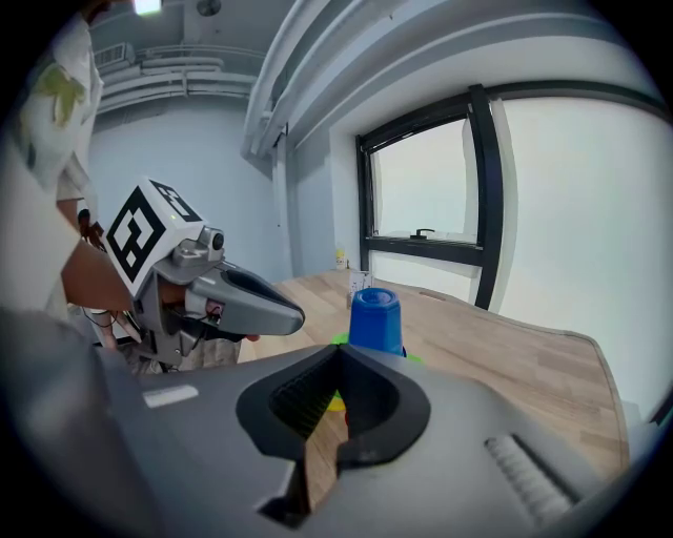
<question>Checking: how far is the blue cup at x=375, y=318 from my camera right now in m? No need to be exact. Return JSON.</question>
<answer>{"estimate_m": 0.13}</answer>
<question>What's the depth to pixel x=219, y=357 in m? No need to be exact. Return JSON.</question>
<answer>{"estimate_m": 1.12}</answer>
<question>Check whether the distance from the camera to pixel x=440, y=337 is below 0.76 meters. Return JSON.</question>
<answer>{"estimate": true}</answer>
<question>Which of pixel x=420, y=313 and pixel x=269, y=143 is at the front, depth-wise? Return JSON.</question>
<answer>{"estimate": "pixel x=420, y=313"}</answer>
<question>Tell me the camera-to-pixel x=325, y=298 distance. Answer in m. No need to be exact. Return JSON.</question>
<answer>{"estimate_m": 0.68}</answer>
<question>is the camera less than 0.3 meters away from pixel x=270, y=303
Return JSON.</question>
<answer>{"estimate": true}</answer>
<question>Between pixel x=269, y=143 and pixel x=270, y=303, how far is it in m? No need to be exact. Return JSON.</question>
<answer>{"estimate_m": 1.91}</answer>
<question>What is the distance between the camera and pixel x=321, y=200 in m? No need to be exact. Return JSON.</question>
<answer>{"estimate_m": 1.24}</answer>
